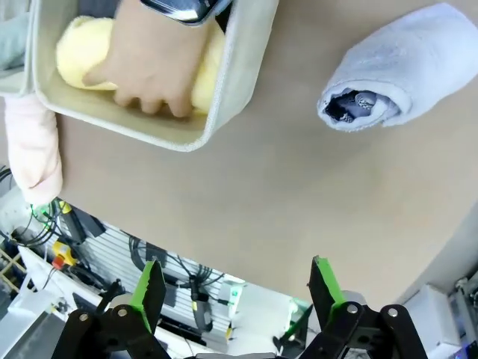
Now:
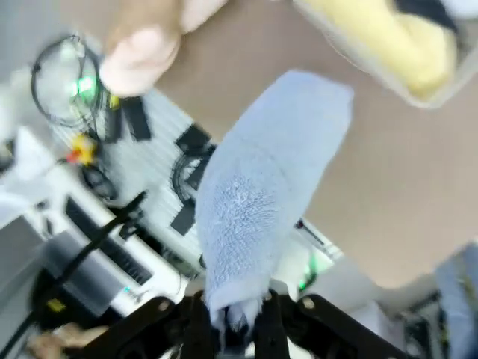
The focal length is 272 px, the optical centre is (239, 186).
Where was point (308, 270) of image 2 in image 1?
[295, 307]
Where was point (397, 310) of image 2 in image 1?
[453, 282]
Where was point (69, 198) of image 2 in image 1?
[74, 295]
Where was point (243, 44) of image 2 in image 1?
[88, 139]
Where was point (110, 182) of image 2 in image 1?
[98, 275]
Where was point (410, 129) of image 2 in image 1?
[280, 143]
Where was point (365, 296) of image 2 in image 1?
[417, 282]
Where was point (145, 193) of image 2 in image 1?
[117, 279]
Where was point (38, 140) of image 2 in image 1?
[34, 254]
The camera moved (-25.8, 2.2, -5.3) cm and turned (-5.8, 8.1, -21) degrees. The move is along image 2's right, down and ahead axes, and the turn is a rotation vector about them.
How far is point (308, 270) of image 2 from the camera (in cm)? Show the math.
In image 1: (295, 307)
Lens distortion: too large to triangulate
Depth ~ 74.9 cm
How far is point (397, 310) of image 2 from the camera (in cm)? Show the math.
In image 1: (453, 282)
Lens distortion: too large to triangulate
Depth ~ 176.4 cm
